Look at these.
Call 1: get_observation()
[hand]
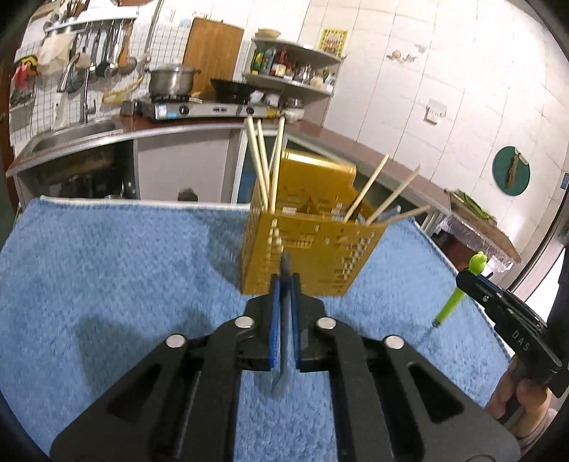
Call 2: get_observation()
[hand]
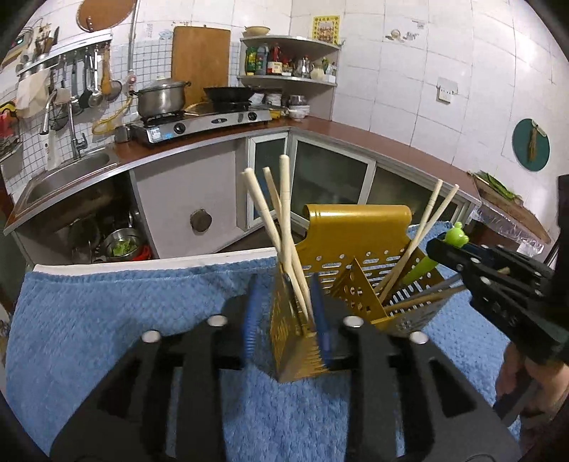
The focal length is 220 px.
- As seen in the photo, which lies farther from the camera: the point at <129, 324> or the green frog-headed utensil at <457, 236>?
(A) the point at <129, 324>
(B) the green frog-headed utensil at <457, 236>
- (A)
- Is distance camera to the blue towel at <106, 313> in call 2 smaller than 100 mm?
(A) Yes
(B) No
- (B)
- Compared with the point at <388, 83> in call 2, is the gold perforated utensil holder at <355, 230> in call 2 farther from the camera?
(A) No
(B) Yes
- (A)
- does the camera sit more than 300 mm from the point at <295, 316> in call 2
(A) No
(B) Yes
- (A)
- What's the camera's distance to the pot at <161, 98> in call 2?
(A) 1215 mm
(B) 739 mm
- (B)
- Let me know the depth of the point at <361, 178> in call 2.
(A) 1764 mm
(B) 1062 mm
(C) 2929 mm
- (B)
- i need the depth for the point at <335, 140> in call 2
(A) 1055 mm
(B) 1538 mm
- (A)
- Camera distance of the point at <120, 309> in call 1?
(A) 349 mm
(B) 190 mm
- (B)
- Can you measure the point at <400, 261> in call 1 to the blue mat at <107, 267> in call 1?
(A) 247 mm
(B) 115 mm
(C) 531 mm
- (C)
